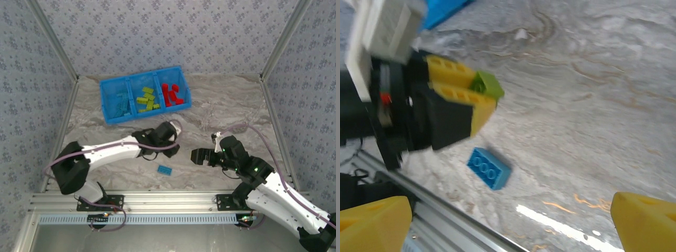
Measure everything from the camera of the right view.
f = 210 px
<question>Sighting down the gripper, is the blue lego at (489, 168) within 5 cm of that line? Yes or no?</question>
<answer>no</answer>
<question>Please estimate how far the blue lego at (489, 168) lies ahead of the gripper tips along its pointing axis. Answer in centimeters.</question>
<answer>16.2</answer>
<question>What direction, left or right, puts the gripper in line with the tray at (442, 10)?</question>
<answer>left</answer>
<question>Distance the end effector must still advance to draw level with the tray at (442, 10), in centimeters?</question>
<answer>40.0</answer>
